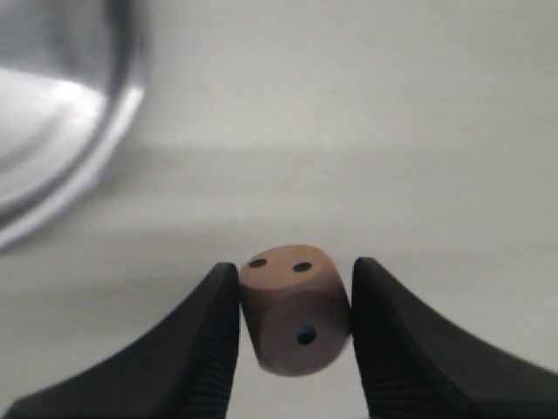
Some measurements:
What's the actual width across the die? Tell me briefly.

About 1.1 inches.

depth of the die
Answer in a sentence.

The camera is 4.4 inches from the die.

